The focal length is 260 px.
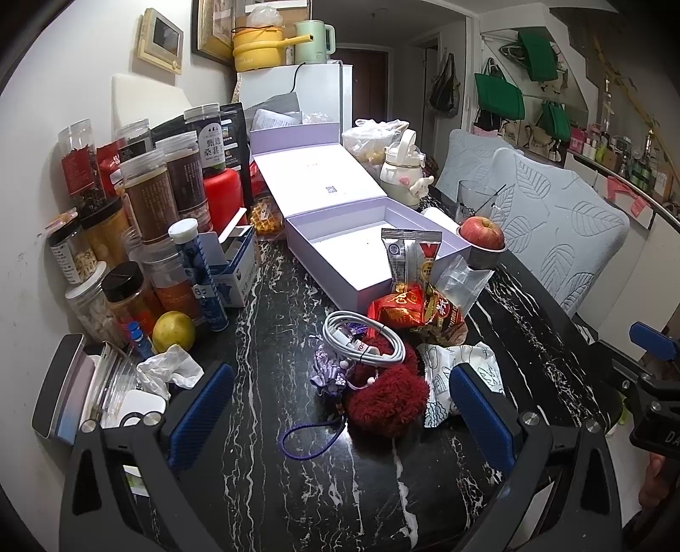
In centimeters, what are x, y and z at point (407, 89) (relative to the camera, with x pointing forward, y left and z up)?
(266.7, -92.5, 266.0)

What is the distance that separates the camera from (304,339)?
30.6cm

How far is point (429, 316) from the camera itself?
0.25m

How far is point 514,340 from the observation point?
29.3cm

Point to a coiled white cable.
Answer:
(361, 342)

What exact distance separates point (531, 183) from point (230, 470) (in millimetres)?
813

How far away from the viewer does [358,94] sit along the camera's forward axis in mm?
3088

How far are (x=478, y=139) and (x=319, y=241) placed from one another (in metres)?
0.90

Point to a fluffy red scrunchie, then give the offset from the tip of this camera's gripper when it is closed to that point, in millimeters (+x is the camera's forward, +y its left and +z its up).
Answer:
(389, 397), offset (49, -38, -47)

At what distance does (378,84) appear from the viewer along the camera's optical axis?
2.98m

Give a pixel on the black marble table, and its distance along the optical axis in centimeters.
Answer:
(264, 467), 18.6 centimeters

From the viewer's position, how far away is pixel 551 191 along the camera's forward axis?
46.0 cm

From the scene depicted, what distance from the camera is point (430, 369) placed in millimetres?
234

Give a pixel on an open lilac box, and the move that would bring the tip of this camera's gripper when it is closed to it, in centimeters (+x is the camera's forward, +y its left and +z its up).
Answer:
(370, 246), offset (33.0, -5.7, 10.7)

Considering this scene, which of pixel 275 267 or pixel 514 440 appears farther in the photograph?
pixel 275 267

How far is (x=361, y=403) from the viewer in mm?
194

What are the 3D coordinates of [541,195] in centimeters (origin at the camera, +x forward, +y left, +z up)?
(48.4, -51.3, 23.4)

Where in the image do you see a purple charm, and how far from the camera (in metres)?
(330, 374), 0.204 metres

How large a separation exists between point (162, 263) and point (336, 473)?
28.5 centimetres

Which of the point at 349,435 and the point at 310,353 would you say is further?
the point at 310,353

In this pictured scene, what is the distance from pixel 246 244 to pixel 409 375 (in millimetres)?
281

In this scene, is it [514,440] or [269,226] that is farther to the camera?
[269,226]

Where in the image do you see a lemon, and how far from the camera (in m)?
(173,331), 0.250 m
